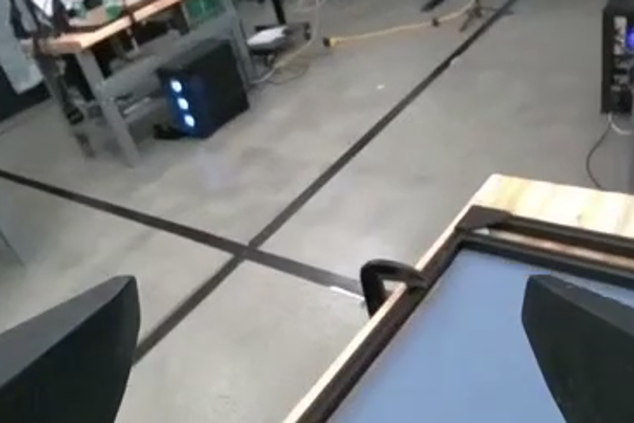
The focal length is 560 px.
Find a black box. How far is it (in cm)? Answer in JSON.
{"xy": [199, 76], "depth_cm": 339.7}
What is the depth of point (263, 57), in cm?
443.4
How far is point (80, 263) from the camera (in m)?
2.75
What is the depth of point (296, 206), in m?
2.63
